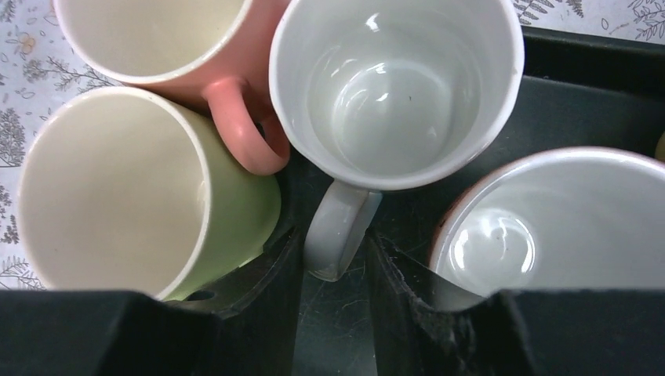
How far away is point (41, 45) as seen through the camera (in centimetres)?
25.5

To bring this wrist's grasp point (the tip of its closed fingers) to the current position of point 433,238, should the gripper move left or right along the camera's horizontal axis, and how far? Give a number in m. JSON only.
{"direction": "right", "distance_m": 0.057}

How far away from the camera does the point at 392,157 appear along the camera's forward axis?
200mm

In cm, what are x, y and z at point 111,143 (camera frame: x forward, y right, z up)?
(14.6, -9.7, 2.1)

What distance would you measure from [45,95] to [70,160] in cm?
17.2

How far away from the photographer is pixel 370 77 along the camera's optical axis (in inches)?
7.90

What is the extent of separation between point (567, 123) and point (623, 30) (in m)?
0.059

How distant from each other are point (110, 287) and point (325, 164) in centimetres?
9.7

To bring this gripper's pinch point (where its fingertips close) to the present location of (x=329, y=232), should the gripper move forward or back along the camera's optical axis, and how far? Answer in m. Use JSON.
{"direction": "back", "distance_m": 0.024}

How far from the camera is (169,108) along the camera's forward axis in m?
0.115

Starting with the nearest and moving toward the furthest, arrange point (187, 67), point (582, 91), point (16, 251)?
point (187, 67), point (582, 91), point (16, 251)

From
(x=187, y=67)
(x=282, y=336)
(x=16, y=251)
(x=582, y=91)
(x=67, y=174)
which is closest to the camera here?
(x=282, y=336)

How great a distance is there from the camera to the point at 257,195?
0.492ft

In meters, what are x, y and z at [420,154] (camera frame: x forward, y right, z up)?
(0.198, 0.050, 0.022)

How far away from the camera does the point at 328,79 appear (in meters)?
0.182

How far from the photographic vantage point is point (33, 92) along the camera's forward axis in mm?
254

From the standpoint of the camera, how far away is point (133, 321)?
0.033 meters

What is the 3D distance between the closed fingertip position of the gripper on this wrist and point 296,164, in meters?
0.077

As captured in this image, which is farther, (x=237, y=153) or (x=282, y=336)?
(x=237, y=153)

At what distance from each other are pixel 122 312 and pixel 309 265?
99 millimetres

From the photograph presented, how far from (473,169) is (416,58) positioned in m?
0.071

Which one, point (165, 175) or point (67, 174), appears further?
point (165, 175)

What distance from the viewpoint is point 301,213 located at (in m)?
0.211

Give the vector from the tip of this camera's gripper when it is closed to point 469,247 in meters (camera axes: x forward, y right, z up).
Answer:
(0.036, 0.074, -0.013)

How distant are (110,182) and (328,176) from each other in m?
0.113

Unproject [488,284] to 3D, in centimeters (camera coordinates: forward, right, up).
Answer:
(18.2, 8.3, -5.0)

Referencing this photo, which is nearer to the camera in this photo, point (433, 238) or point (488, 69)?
point (488, 69)
